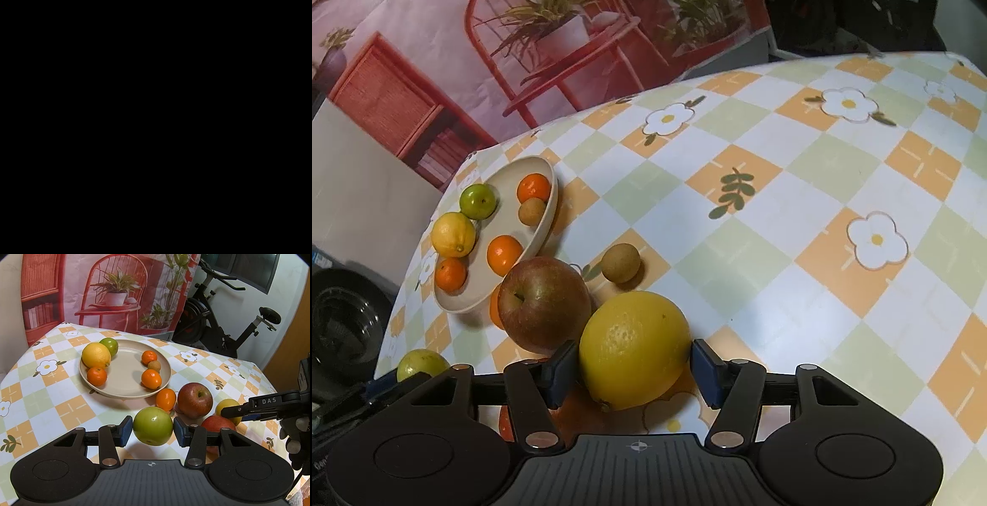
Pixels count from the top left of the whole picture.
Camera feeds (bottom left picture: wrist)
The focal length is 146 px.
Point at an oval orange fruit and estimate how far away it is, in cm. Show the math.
Location: (166, 399)
Opposite edges: (157, 394), (175, 403)
Size in pixels = sqrt((175 - 157)^2 + (403 - 394)^2) = 20 px
True size ≈ 3.5 cm
Depth = focal length * true size / size in pixels = 146 * 3.5 / 20 = 25.6 cm
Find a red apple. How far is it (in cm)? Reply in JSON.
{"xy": [195, 399], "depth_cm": 23.0}
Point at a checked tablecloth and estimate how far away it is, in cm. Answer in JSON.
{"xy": [48, 409], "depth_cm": 20.1}
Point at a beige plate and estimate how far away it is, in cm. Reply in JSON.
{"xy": [126, 390], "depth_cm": 27.5}
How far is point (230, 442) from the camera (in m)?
0.07
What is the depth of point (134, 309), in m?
0.89
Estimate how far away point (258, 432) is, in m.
0.27
